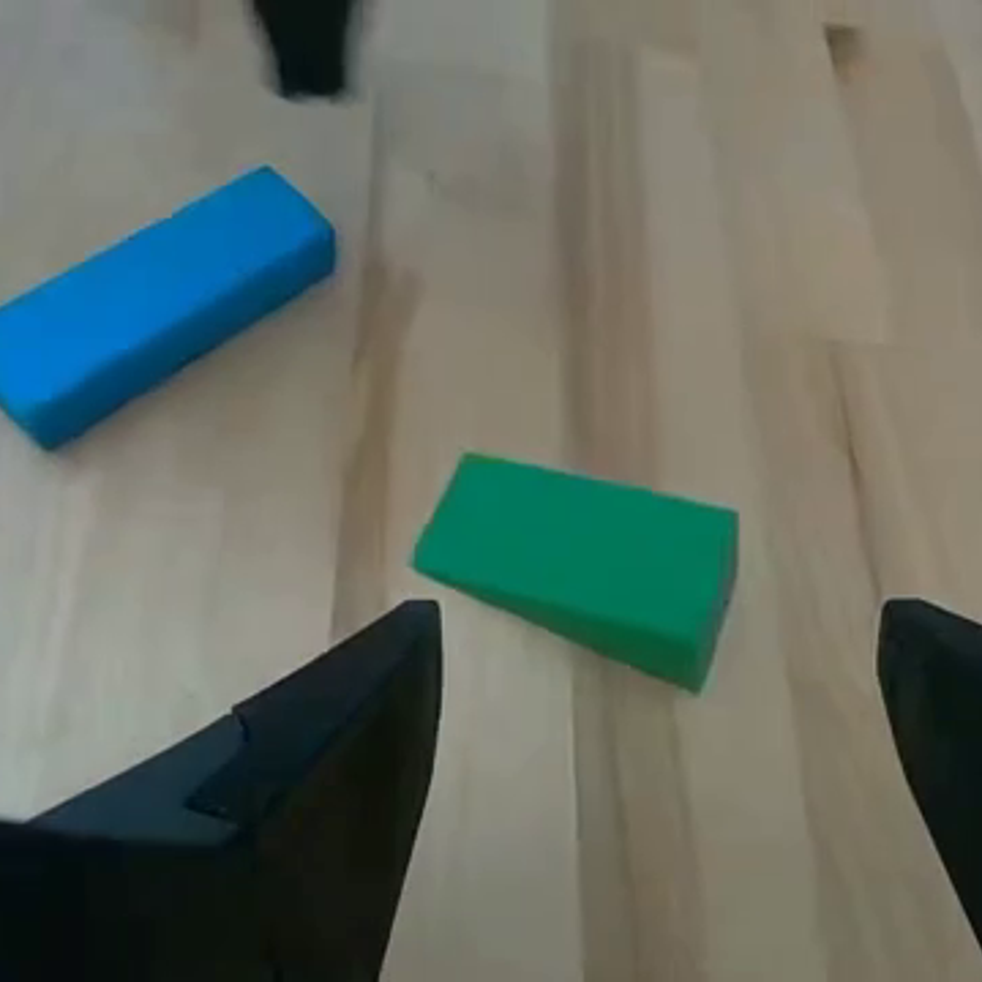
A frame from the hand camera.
Operator: Could you estimate how far the green block seen at (x=598, y=557) is from the camera (millimeters)?
Robot: Approximately 174 mm.
Operator: What do the fingertips have to move, sideways, up/down and forward/back, to reach the shorter blue block seen at (x=148, y=304) (millimeters)?
Robot: Estimate: 95 mm left, 32 mm up and 82 mm forward.
Operator: Lateral shift needed to align the end effector with the green block seen at (x=598, y=557) (millimeters)?
Robot: 5 mm left or so.
